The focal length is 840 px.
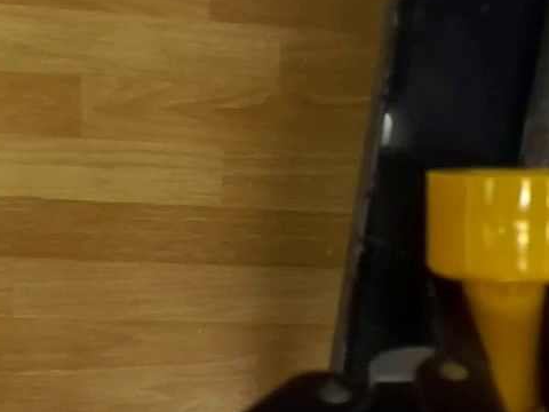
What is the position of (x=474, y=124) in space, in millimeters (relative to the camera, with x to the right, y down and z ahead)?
(44, -18, 181)

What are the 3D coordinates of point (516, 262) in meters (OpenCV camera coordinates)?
(0.045, 0.010, 0.152)

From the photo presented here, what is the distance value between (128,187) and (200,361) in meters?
0.09

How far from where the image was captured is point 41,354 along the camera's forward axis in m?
0.40

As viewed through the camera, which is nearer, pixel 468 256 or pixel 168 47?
pixel 468 256

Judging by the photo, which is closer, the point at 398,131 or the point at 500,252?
the point at 500,252

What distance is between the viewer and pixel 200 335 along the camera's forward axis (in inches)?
15.94

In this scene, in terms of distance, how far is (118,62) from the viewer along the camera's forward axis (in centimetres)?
38.3

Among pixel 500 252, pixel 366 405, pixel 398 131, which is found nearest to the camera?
pixel 366 405

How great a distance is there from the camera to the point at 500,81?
0.592 ft

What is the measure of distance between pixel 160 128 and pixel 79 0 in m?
0.06

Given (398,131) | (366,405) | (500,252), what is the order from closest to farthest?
(366,405)
(500,252)
(398,131)

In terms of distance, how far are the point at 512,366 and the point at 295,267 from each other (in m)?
0.25

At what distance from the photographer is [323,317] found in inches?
16.05

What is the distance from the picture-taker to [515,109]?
18.2cm

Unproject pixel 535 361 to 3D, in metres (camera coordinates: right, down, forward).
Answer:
(0.049, 0.029, 0.154)

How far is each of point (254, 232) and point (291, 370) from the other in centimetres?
7.1

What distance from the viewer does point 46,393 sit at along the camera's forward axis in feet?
1.32

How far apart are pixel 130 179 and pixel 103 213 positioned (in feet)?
0.07

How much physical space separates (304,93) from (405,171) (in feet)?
0.70

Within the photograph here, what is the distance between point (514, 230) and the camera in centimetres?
15.2

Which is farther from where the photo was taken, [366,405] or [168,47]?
[168,47]

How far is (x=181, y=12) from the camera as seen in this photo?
1.250 ft
